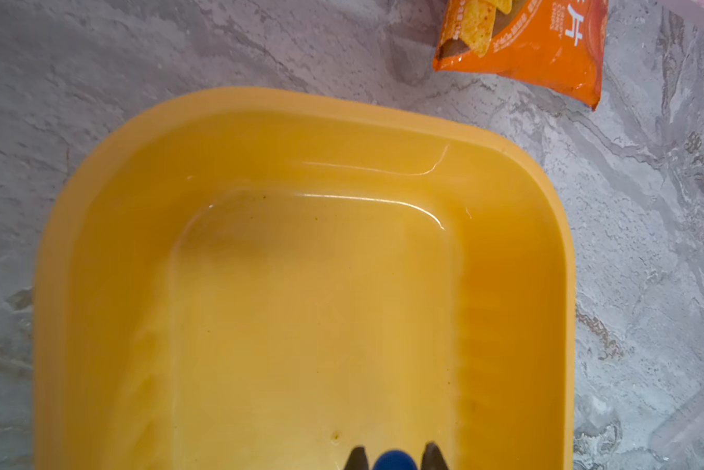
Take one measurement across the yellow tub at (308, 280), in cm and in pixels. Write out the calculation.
Physical size: about 15.6 cm
Edges: (35, 334), (573, 334)
Apparent size = 573 - 35 = 538 px
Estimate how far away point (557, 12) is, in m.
0.170
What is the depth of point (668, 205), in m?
0.280
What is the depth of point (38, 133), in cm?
11.9
